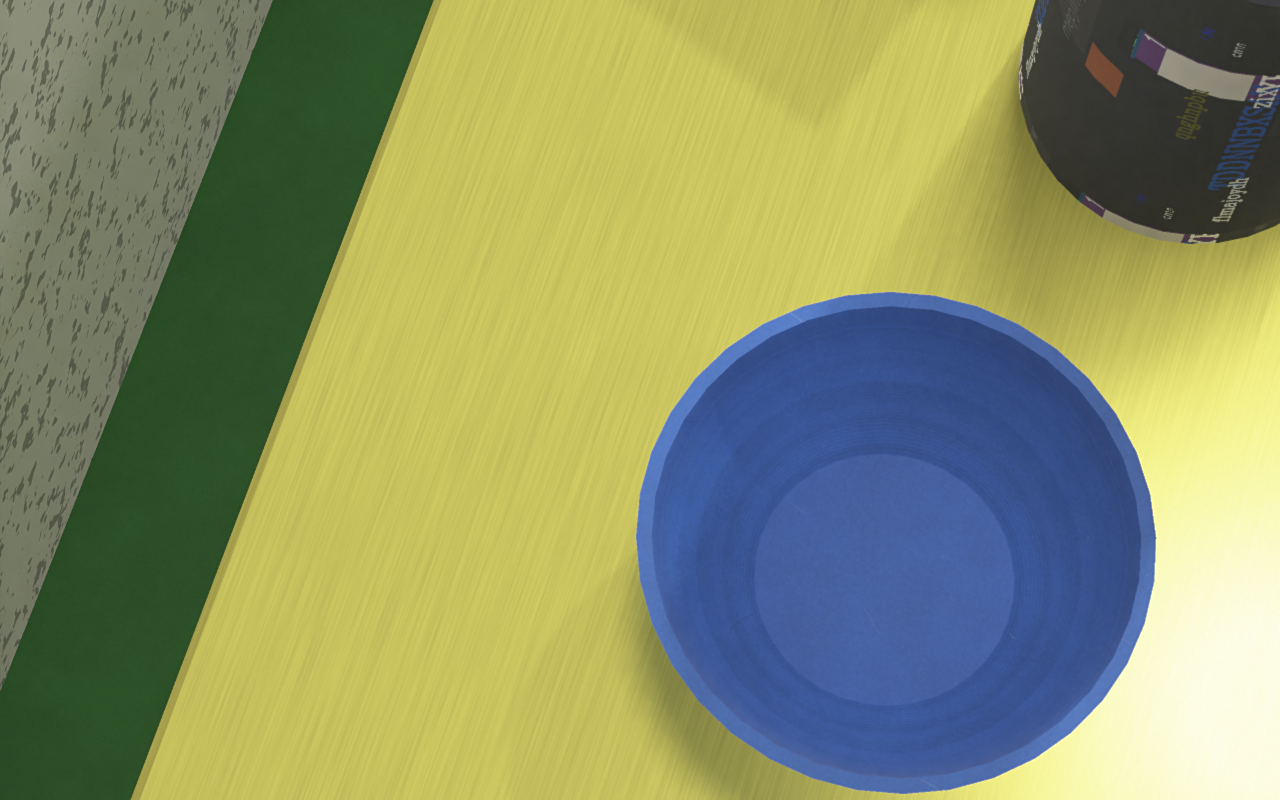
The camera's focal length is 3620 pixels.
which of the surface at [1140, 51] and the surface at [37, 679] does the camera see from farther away The surface at [37, 679] is more distant.
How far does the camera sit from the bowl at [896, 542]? Estimated at 0.726 meters.
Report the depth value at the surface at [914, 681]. Maybe 0.717 meters.
